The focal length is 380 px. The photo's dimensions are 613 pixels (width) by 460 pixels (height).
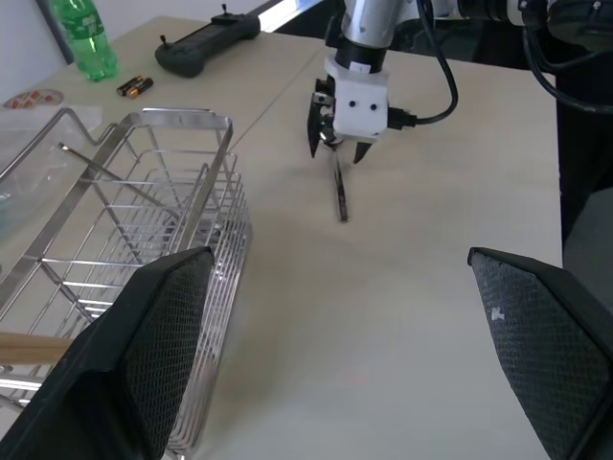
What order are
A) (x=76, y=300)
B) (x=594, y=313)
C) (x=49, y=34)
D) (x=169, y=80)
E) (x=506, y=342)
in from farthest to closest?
1. (x=49, y=34)
2. (x=169, y=80)
3. (x=76, y=300)
4. (x=506, y=342)
5. (x=594, y=313)

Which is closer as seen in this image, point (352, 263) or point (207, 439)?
point (207, 439)

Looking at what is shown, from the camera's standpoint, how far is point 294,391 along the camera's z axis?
27.6cm

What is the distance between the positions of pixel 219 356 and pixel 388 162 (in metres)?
0.286

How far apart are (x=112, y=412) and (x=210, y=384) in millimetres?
237

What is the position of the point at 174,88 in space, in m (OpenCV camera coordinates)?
(-0.200, -0.224, 0.586)

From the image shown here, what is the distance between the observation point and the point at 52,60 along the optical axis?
2.706ft

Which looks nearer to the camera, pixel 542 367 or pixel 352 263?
pixel 542 367

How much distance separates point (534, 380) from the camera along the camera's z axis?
74 millimetres

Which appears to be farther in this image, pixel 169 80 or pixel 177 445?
pixel 169 80

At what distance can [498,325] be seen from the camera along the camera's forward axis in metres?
0.089

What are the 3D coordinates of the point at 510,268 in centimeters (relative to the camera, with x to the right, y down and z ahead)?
(4.5, 0.8, 8.2)

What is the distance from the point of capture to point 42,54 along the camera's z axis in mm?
802

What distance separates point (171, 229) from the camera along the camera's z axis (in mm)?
356

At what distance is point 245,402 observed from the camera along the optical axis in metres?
0.271

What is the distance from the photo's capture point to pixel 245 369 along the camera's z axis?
11.30 inches

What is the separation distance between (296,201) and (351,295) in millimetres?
125

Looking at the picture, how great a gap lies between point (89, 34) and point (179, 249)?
1.778 ft

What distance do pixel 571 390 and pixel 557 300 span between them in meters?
0.015

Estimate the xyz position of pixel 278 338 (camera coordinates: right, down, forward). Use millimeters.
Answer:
(-20, 85, 303)

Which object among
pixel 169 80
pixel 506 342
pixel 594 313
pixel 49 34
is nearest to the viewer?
pixel 594 313

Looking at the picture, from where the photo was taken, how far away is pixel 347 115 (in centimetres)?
33.1

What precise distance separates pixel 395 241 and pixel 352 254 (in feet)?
0.147
